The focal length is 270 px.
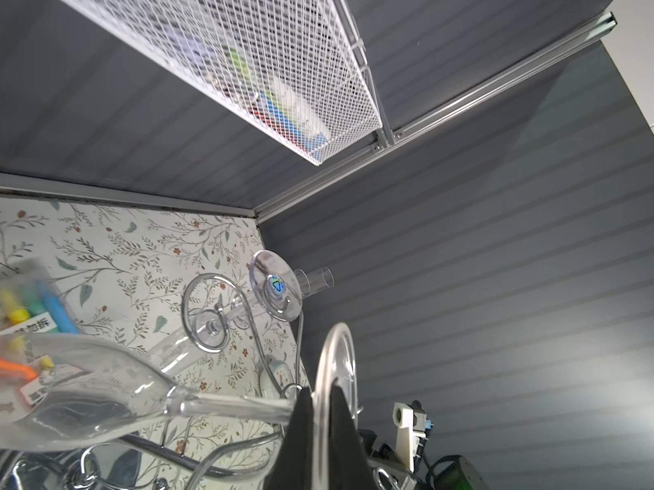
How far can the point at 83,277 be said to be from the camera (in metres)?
0.389

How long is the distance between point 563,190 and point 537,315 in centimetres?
27.8

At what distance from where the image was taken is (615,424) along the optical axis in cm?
62.3

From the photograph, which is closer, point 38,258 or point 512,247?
point 38,258

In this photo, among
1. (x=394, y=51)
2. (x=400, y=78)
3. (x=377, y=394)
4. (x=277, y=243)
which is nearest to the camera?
(x=394, y=51)

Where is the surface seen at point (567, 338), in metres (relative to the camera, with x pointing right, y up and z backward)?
(0.553, -0.202, -0.648)

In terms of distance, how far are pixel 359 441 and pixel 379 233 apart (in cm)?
74.2

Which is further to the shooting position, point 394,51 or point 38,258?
point 394,51

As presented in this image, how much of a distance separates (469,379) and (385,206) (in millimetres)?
479

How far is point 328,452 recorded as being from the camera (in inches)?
2.67

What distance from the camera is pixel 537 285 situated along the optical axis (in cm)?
66.6

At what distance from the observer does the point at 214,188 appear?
0.652 metres

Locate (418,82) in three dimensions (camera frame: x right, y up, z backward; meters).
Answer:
(0.185, 0.308, -0.563)

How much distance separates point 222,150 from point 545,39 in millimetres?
710

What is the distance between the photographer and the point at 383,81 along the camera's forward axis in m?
0.511

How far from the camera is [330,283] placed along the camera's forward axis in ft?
1.871

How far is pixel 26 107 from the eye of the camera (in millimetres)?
298

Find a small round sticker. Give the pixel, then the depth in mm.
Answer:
(277, 285), 269 mm
